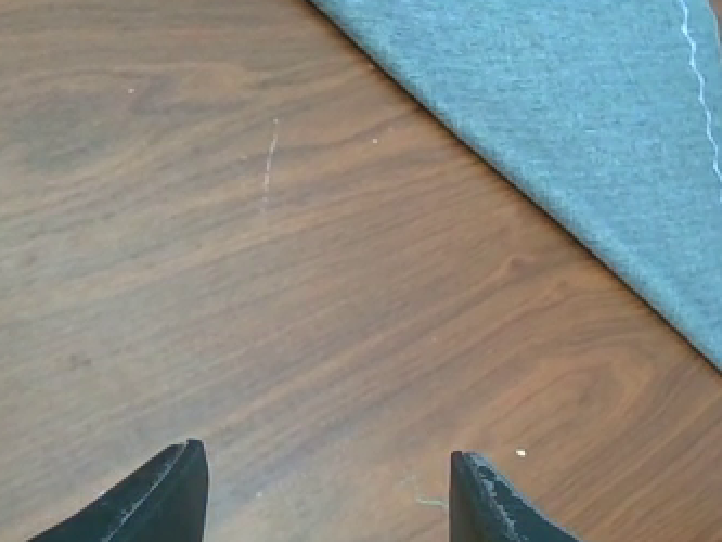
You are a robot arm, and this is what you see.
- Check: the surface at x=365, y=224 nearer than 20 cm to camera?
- no
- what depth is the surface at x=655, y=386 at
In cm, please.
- around 48.9 cm
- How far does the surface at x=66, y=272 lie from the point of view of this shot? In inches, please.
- around 13.2 in
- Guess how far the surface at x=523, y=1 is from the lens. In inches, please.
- around 18.8 in
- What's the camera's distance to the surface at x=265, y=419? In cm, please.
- around 36.6 cm
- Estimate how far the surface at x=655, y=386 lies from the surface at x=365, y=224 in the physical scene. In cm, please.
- around 21.0 cm
